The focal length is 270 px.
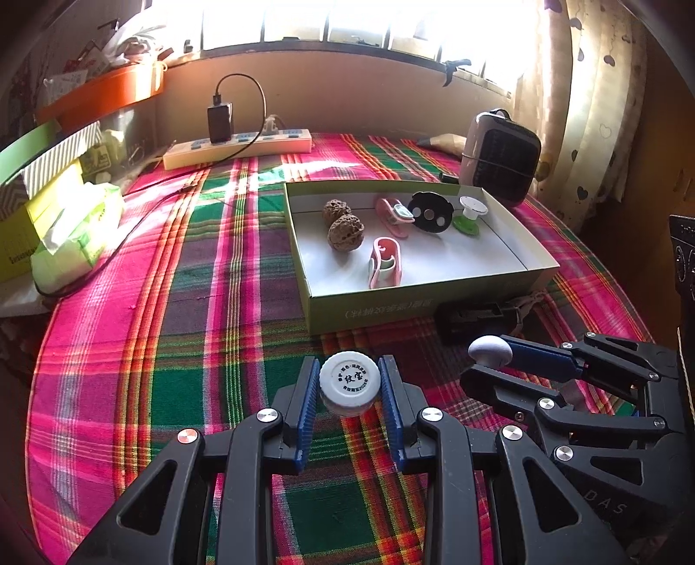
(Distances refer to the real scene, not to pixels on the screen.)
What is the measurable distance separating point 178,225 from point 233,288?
12.0 cm

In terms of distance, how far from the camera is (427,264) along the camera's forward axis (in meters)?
0.223

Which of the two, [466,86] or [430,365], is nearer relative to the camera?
[430,365]

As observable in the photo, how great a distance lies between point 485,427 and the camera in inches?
5.23

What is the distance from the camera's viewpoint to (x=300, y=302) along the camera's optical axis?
0.594 feet

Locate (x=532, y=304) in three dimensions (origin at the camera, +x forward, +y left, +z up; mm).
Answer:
(195, -162, -8)

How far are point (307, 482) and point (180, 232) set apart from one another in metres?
0.239

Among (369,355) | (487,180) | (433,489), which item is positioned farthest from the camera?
(487,180)

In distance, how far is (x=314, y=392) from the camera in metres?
0.101

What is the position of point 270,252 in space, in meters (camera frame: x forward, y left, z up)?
(0.214, 0.063, 0.035)

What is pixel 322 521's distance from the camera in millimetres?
94

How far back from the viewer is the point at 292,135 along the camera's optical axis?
36.9 centimetres

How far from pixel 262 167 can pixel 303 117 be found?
0.272 meters

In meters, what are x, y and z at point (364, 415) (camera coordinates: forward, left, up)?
(0.136, -0.009, -0.065)

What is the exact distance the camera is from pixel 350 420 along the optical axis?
13.3cm

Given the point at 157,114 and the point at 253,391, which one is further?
the point at 157,114

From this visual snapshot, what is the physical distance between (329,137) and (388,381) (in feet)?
1.650

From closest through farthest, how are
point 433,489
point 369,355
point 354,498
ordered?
point 433,489 < point 354,498 < point 369,355

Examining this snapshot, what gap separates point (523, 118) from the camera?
0.428 meters

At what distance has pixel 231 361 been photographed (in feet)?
0.481

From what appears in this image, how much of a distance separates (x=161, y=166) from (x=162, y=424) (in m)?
0.441

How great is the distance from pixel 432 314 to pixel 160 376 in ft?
0.610

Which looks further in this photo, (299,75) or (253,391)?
(299,75)
